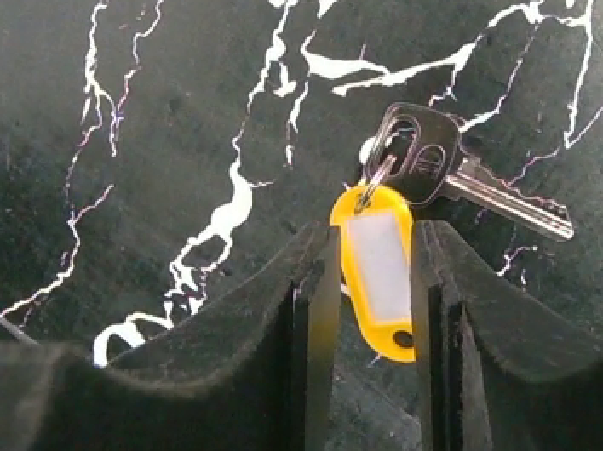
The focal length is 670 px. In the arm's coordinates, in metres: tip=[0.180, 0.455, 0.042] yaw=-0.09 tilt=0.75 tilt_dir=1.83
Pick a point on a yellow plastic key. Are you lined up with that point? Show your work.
Yellow plastic key: at (375, 239)
Spot straight below the gripper: (377, 198)
Gap right in the image ≈ 0.000 m
Gap up in the image ≈ -0.011 m
Image right, in the arm's axes = (cos(yaw), sin(yaw)) = (cos(-0.09), sin(-0.09)) = (0.996, -0.090)
Image up, in the arm's axes = (-sin(yaw), cos(yaw)) = (0.090, 0.996)
Move = gap right · image right + gap up · image up = 0.000 · (0.996, -0.090) + (-0.011) · (0.090, 0.996) = (-0.001, -0.011) m
New position = tip + move = (0.180, 0.455) + (-0.001, -0.011) = (0.179, 0.444) m
Length of the move = √((-0.001)² + (-0.011)²) = 0.011 m
Lined up (within 0.02 m)? 0.011 < 0.02, so yes
